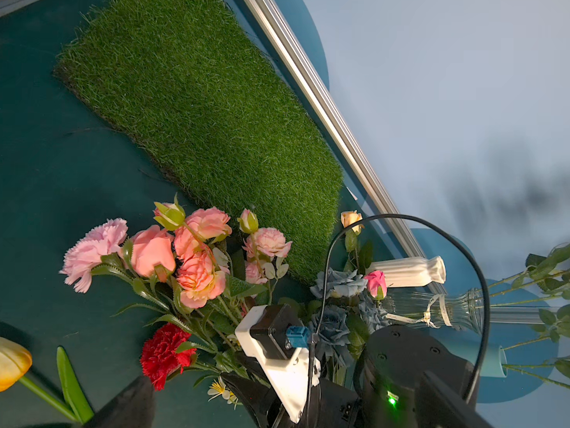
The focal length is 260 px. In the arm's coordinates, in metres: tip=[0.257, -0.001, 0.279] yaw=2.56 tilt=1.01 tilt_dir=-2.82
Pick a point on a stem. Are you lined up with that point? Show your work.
Stem: at (25, 380)
Spot straight below the gripper: (111, 328)
Offset right in the picture ≈ -0.061 m
Offset up in the picture ≈ -0.036 m
Picture right, in the arm's axes = (cos(yaw), sin(yaw)) = (cos(2.56), sin(2.56)) = (-0.836, 0.549)
Picture up, in the arm's axes = (-sin(yaw), cos(yaw)) = (-0.549, -0.836)
Move = offset right × picture right + offset up × picture up = -0.061 × (-0.836, 0.549) + (-0.036) × (-0.549, -0.836) = (0.071, -0.003) m
New position = tip + move = (0.257, -0.001) + (0.071, -0.003) = (0.328, -0.004) m
Distance to move = √(0.071² + (-0.003)²) = 0.071 m
Lined up (within 0.02 m)? 0.071 ≥ 0.02, so no
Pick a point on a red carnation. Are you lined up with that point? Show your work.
Red carnation: at (160, 361)
Spot straight below the gripper: (111, 328)
Offset right in the picture ≈ 0.040 m
Offset up in the picture ≈ -0.030 m
Picture right, in the arm's axes = (cos(yaw), sin(yaw)) = (cos(2.56), sin(2.56)) = (-0.836, 0.549)
Picture up, in the arm's axes = (-sin(yaw), cos(yaw)) = (-0.549, -0.836)
Move = offset right × picture right + offset up × picture up = 0.040 × (-0.836, 0.549) + (-0.030) × (-0.549, -0.836) = (-0.017, 0.047) m
New position = tip + move = (0.257, -0.001) + (-0.017, 0.047) = (0.240, 0.046) m
Distance to move = √((-0.017)² + 0.047²) = 0.050 m
Lined up (within 0.02 m)? 0.050 ≥ 0.02, so no
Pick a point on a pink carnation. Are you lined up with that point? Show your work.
Pink carnation: at (103, 239)
Spot straight below the gripper: (111, 328)
Offset right in the picture ≈ -0.028 m
Offset up in the picture ≈ 0.077 m
Picture right, in the arm's axes = (cos(yaw), sin(yaw)) = (cos(2.56), sin(2.56)) = (-0.836, 0.549)
Picture up, in the arm's axes = (-sin(yaw), cos(yaw)) = (-0.549, -0.836)
Move = offset right × picture right + offset up × picture up = -0.028 × (-0.836, 0.549) + 0.077 × (-0.549, -0.836) = (-0.019, -0.080) m
New position = tip + move = (0.257, -0.001) + (-0.019, -0.080) = (0.238, -0.081) m
Distance to move = √((-0.019)² + (-0.080)²) = 0.082 m
Lined up (within 0.02 m)? 0.082 ≥ 0.02, so no
